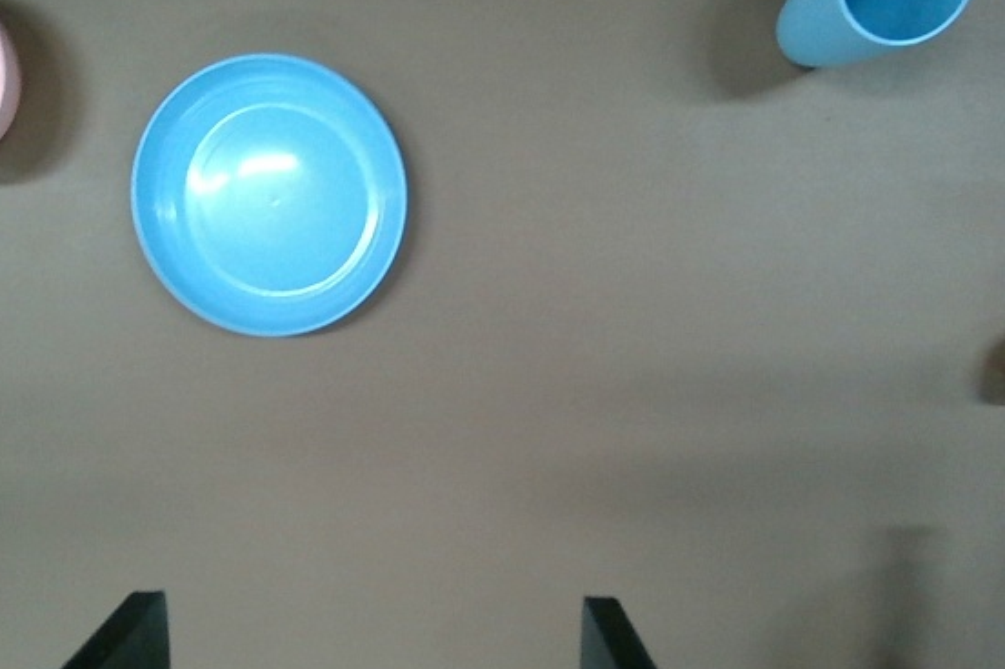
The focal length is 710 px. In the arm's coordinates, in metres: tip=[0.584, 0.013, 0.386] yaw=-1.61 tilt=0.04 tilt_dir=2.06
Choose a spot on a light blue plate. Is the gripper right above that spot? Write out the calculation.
Light blue plate: at (268, 193)
Where the gripper would land: (426, 367)
Offset right in the picture ≈ -0.114 m
Offset up in the picture ≈ 0.133 m
Picture right, in the arm's axes = (cos(yaw), sin(yaw)) = (cos(-1.61), sin(-1.61)) = (-0.039, -0.999)
Picture up, in the arm's axes = (-sin(yaw), cos(yaw)) = (0.999, -0.039)
Move = offset right × picture right + offset up × picture up = -0.114 × (-0.039, -0.999) + 0.133 × (0.999, -0.039) = (0.137, 0.109) m
Target = tip + move = (0.584, 0.013) + (0.137, 0.109) = (0.721, 0.122) m
Distance to move = √(0.137² + 0.109²) = 0.175 m
Lined up (within 0.02 m)? 0.175 ≥ 0.02, so no
